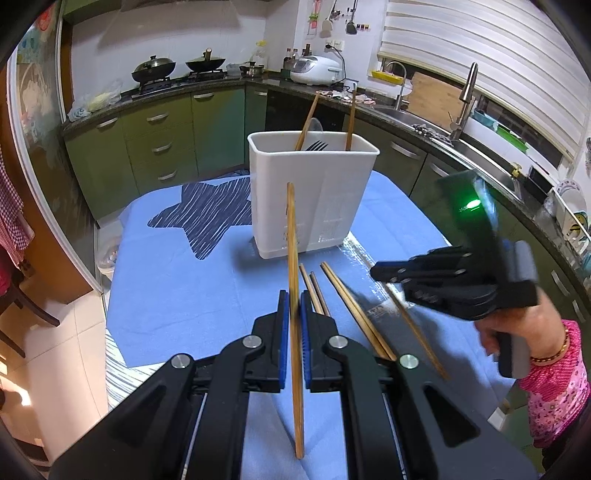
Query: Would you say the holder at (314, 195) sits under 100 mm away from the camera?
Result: no
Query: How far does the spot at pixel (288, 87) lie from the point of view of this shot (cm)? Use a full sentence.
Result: From the viewpoint of this photo, the spot at pixel (288, 87) is 104.2 cm away.
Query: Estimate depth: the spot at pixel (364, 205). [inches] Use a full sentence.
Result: The spot at pixel (364, 205) is at a depth of 17.0 in.
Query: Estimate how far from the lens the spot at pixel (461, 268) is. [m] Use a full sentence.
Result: The distance between the lens and the spot at pixel (461, 268) is 0.150 m.
